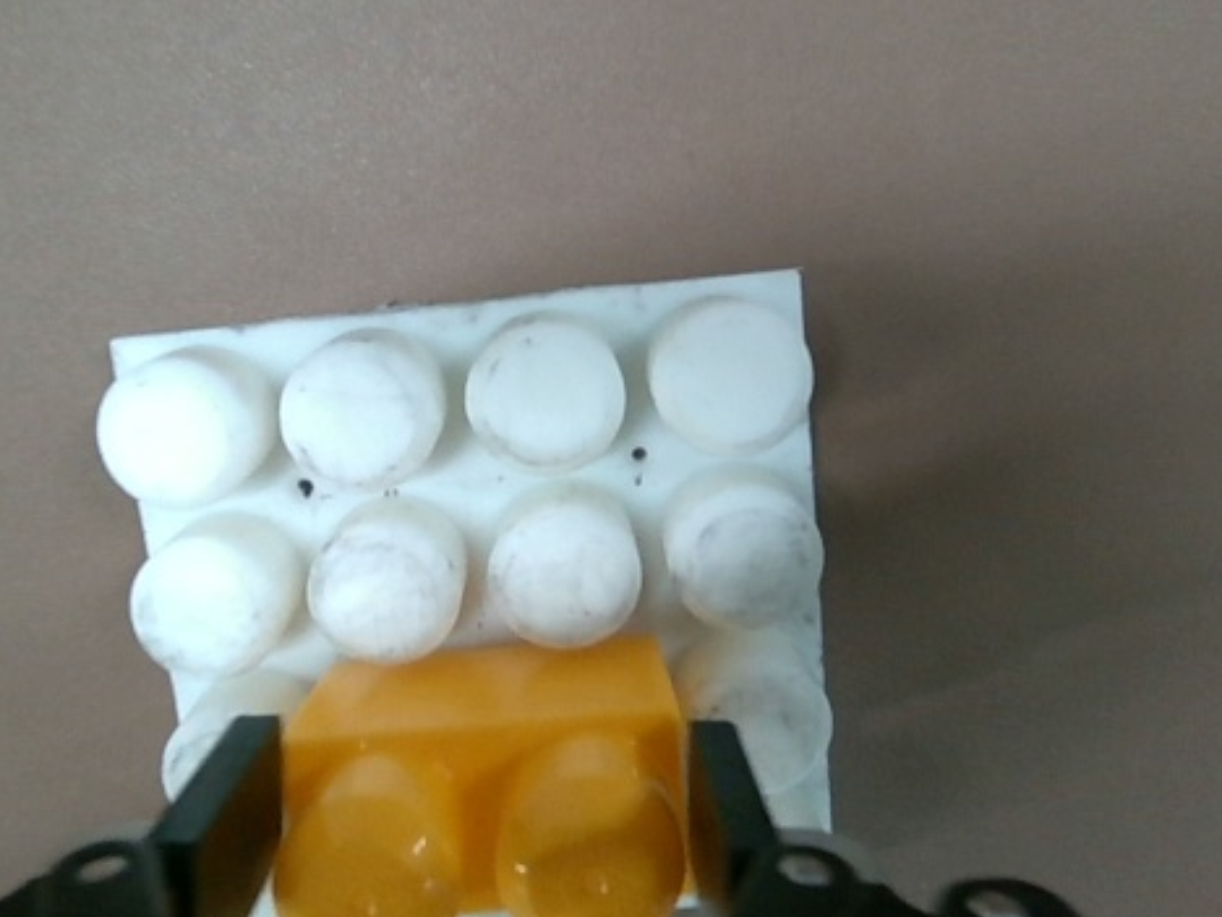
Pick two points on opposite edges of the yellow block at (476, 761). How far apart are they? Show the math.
True span ≈ 4.3 cm
Opposite edges: (466, 652), (490, 910)
Span in pixels = √((490 − 466)² + (910 − 652)²) = 259 px
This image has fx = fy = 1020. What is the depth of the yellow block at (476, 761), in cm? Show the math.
Depth = focal length × true span ÷ span in pixels = 1020 × 4.3 ÷ 259 = 16.9 cm
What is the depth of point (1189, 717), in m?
0.20
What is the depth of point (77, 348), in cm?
19.3
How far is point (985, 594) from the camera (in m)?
0.20
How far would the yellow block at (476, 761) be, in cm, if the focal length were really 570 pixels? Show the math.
Depth = focal length × true span ÷ span in pixels = 570 × 4.3 ÷ 259 = 9.5 cm
